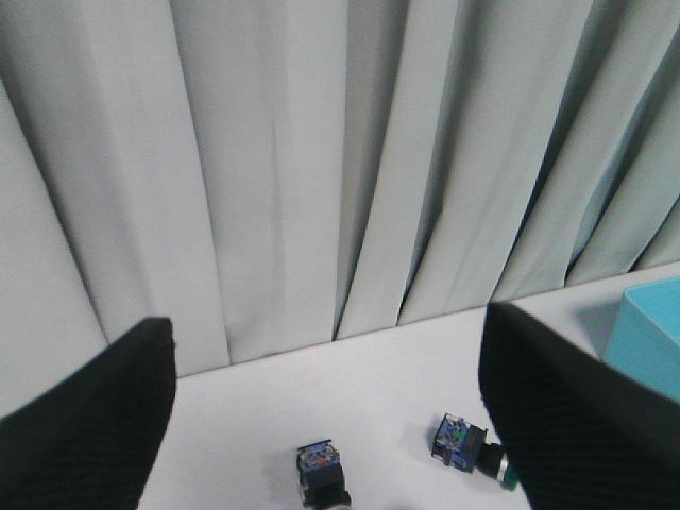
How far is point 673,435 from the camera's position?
0.065 metres

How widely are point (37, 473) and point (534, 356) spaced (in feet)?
0.241

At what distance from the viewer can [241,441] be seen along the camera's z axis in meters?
0.533

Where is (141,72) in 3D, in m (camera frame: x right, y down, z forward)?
(-0.120, -0.096, 0.316)

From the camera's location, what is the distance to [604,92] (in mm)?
474

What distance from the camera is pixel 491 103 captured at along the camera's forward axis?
43.4cm

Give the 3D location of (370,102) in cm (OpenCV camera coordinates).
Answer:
(2.3, -10.2, 41.0)

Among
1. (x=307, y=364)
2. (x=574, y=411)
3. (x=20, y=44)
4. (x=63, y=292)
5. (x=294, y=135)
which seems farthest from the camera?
(x=307, y=364)

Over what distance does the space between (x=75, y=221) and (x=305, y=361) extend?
28.9cm

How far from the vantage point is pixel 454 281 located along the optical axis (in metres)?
0.556

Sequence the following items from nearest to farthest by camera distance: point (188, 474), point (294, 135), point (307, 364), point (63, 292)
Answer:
point (294, 135)
point (63, 292)
point (188, 474)
point (307, 364)

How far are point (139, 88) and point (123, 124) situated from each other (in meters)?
0.026

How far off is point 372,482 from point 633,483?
484mm

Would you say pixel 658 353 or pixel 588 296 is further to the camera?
pixel 588 296

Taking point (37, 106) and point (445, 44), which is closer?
point (37, 106)

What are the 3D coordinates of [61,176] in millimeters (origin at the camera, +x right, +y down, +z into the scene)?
(-195, -38, 367)

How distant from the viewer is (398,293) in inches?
21.20

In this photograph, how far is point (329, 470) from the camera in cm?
44.8

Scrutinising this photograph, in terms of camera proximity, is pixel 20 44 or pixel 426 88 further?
pixel 426 88

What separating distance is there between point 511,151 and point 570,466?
415 millimetres

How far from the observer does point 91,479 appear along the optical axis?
7.4cm

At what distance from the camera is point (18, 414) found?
2.87 inches

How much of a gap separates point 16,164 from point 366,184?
257 millimetres
